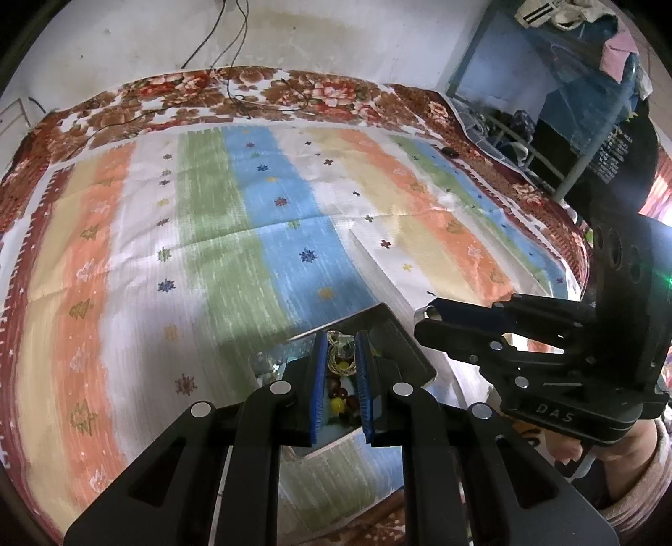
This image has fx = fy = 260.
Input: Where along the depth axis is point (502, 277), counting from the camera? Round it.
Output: 44 cm
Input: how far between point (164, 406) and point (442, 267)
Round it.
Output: 43 cm
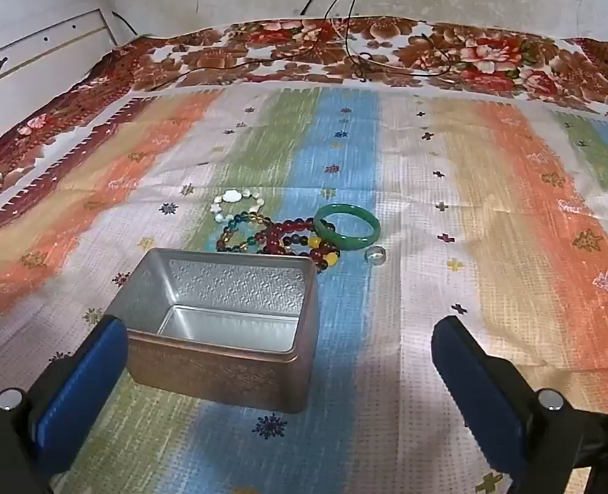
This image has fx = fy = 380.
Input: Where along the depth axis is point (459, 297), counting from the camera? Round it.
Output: 32 cm
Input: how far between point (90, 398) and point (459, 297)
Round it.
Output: 31 cm
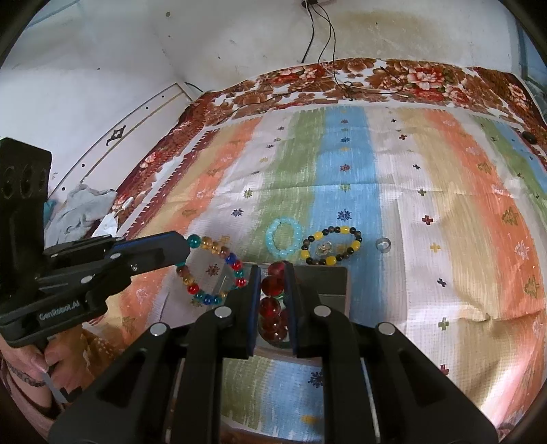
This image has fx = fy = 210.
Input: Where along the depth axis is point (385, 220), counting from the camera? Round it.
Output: 28 cm
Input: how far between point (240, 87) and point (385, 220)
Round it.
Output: 106 cm
